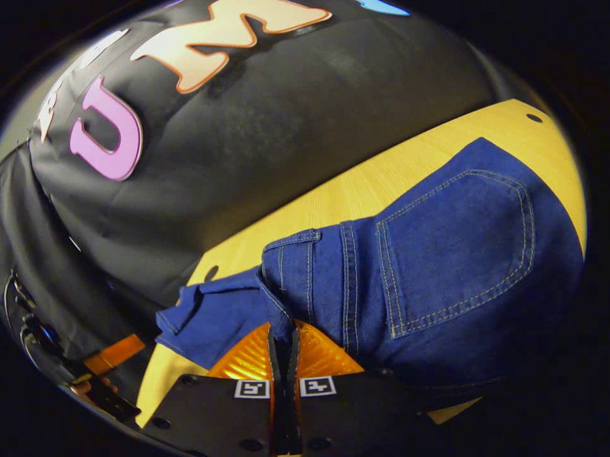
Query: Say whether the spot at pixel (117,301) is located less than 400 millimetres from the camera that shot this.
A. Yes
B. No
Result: B
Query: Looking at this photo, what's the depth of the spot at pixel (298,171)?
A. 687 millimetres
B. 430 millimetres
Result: B
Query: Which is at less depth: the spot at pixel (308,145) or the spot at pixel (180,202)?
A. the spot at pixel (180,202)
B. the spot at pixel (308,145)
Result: B
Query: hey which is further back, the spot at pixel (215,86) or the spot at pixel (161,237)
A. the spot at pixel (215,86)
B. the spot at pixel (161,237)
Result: B
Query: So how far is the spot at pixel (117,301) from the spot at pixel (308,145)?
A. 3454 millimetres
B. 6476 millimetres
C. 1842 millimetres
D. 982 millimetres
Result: D
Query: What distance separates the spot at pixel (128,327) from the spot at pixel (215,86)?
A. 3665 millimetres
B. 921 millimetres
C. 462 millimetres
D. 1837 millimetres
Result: B
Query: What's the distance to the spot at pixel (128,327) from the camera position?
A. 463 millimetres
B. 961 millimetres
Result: A
